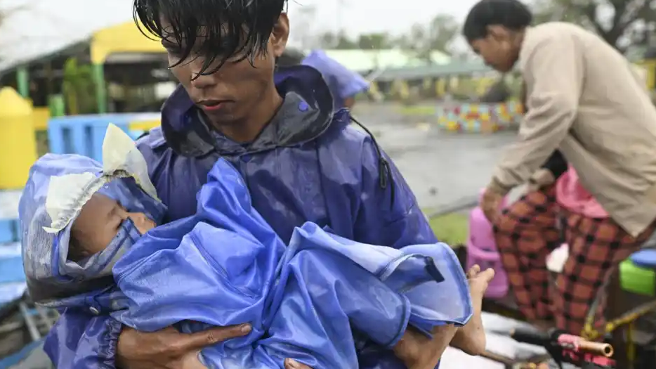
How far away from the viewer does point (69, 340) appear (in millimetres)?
713

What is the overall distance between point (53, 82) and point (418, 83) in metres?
1.55

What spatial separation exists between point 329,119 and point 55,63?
1.71 meters

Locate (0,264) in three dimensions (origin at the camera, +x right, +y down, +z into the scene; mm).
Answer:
(-1219, 298, 2067)

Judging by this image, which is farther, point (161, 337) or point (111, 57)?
point (111, 57)

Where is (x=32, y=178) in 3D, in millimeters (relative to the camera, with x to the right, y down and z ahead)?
(-368, -7, 692)

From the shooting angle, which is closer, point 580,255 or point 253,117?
point 253,117

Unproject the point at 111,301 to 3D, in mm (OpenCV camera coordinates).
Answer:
(-269, 145, 692)

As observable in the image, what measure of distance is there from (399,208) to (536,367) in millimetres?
681

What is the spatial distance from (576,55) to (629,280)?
49.0 inches

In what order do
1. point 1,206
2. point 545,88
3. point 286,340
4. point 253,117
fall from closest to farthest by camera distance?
1. point 286,340
2. point 253,117
3. point 545,88
4. point 1,206

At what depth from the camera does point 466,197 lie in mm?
2862

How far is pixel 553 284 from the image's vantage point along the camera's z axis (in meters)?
2.14

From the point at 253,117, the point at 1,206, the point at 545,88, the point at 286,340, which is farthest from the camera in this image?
the point at 1,206

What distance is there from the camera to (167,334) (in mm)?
662

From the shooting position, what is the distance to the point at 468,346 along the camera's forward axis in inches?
32.3

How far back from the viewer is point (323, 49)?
209cm

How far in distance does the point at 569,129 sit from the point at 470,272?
3.39ft

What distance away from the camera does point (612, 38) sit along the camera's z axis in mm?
2640

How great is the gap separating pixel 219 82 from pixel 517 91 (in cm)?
235

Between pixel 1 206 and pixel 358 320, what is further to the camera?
pixel 1 206

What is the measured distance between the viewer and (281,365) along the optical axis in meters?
0.63

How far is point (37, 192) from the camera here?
2.21ft
